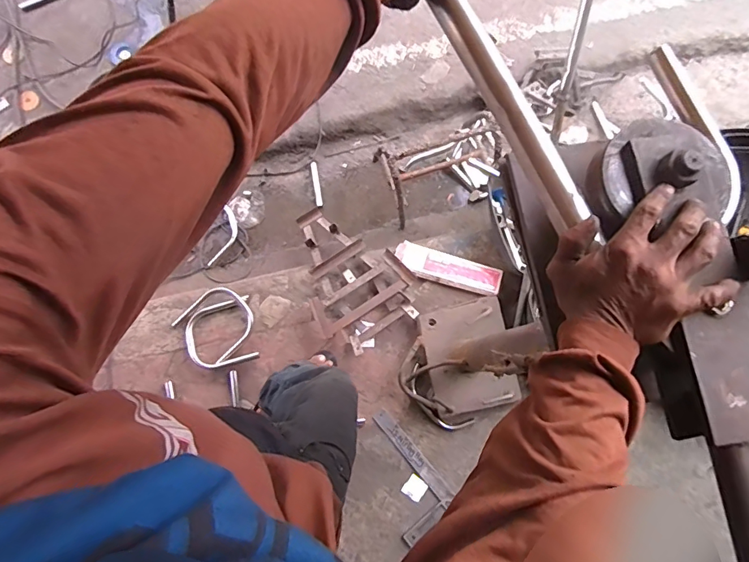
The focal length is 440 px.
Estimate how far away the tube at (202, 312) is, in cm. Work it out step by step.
Opposite edges: (170, 326), (248, 303)
Real size ~ 24.7 cm
Apparent size = sqrt((248 - 170)**2 + (326 - 303)**2) = 81 px
Distance = focal length * real size / apparent size = 440 * 24.7 / 81 = 134.2 cm
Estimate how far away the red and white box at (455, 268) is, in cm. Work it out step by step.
Opposite edges: (394, 253), (500, 286)
Real size ~ 33.9 cm
Apparent size = sqrt((500 - 394)**2 + (286 - 253)**2) = 111 px
Distance = focal length * real size / apparent size = 440 * 33.9 / 111 = 134.4 cm
